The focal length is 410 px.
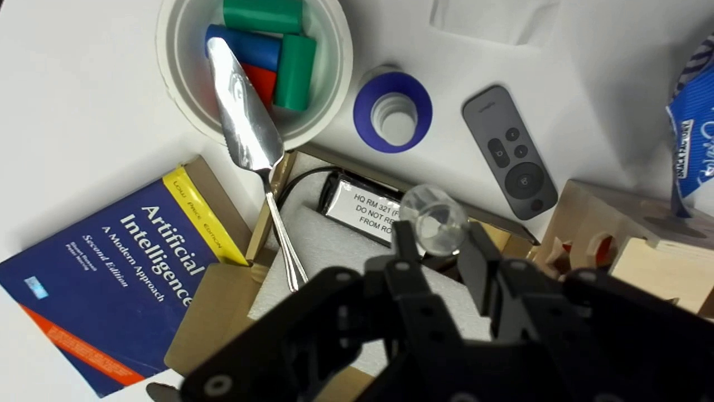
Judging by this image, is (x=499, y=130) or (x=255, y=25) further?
(x=499, y=130)

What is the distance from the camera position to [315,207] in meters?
0.409

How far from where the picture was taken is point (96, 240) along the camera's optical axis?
399mm

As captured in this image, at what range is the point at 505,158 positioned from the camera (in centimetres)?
40.2

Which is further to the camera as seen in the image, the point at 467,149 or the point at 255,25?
the point at 467,149

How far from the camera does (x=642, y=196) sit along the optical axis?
418mm

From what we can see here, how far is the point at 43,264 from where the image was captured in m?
0.410

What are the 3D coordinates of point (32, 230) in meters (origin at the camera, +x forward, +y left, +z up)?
(0.444, 0.355, -0.031)

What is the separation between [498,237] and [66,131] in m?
0.445

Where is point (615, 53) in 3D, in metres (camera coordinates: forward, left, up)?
(0.372, -0.233, 0.136)

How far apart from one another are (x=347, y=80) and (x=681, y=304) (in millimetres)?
309

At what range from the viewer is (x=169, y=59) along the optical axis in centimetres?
32.6

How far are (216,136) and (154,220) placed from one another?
11.5 cm

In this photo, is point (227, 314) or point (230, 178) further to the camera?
point (230, 178)

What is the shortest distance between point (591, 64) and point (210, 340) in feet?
1.428

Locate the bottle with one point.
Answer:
(365, 119)

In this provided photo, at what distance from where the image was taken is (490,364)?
0.291ft

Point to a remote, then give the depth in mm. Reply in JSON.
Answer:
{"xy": [510, 151], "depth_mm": 400}

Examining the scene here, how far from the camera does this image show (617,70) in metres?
0.378
